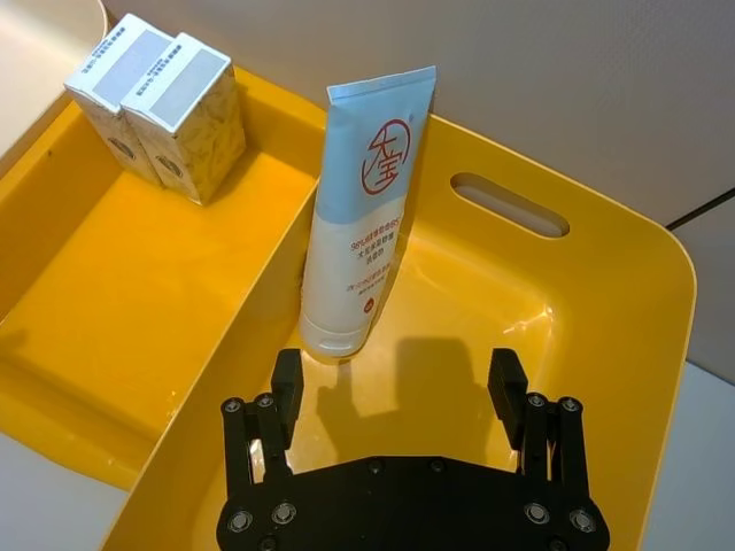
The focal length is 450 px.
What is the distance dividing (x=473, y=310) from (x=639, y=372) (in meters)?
0.123

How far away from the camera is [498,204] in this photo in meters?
0.297

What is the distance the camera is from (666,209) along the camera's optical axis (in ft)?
0.769

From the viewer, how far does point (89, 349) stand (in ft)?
1.012

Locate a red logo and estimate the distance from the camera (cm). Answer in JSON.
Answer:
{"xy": [386, 157], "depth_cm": 21.7}

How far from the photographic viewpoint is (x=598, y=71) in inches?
7.32

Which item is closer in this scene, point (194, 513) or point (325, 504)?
point (325, 504)

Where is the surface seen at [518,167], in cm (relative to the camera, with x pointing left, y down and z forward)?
(-8.4, -6.1, 25.3)

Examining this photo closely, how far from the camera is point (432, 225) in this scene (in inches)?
13.55

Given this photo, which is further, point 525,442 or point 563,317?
point 563,317

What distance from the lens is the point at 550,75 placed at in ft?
0.652

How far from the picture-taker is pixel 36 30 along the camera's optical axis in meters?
0.370

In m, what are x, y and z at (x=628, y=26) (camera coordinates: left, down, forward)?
(-0.096, -0.092, 0.165)

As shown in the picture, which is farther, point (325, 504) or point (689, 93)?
point (689, 93)

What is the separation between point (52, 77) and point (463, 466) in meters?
0.433

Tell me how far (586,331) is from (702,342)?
0.289 feet

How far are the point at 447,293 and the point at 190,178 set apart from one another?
0.658ft

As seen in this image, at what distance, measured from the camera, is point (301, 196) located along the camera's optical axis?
354 millimetres
